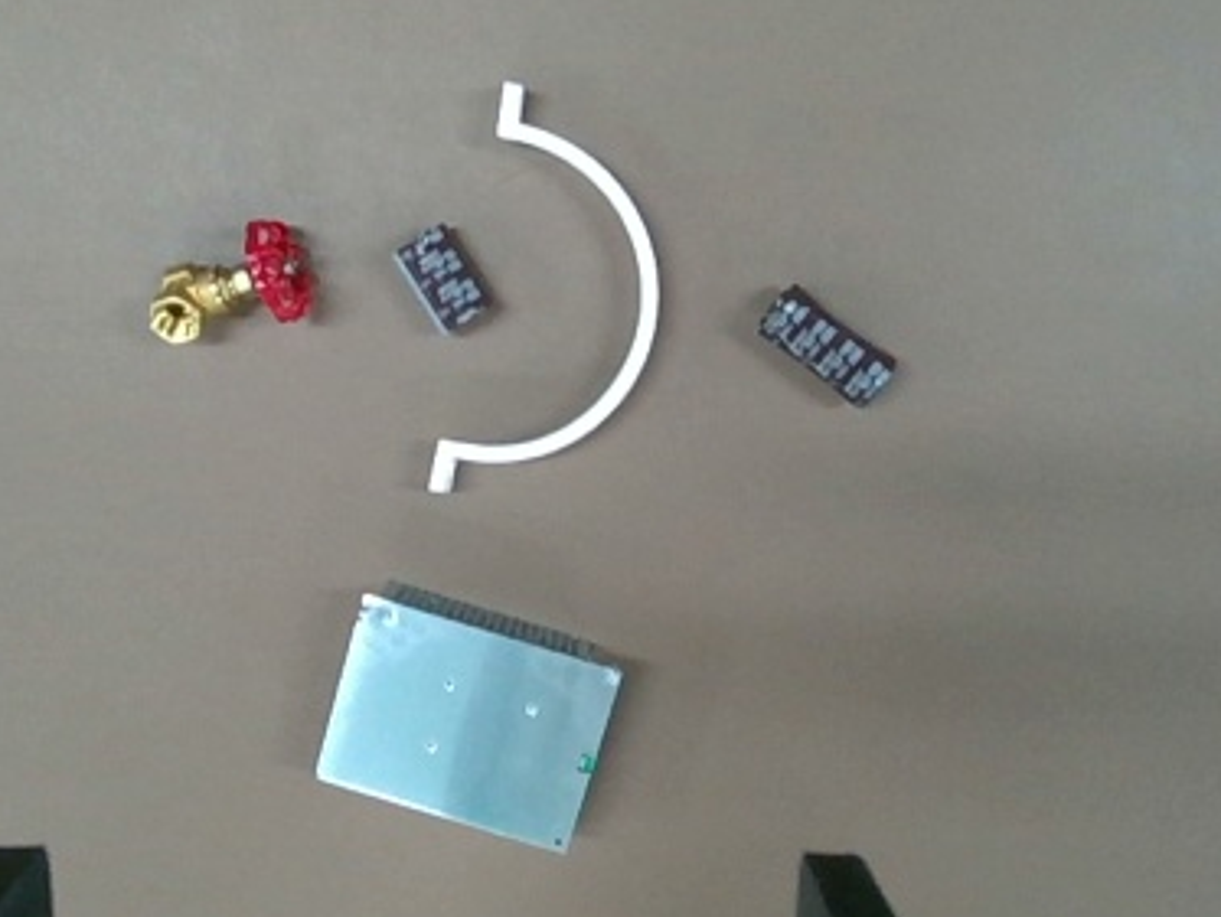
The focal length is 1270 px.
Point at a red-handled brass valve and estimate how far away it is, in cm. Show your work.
Location: (200, 292)
Edge pixels: (158, 294), (308, 264)
Apparent span = √((308 - 158)² + (294 - 264)²) = 153 px
True span ≈ 7.5 cm
Depth = focal length · true span / apparent span = 1270 · 7.5 / 153 = 62.3 cm
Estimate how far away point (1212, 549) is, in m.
0.614
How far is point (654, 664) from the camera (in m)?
0.642
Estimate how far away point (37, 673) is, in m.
0.669
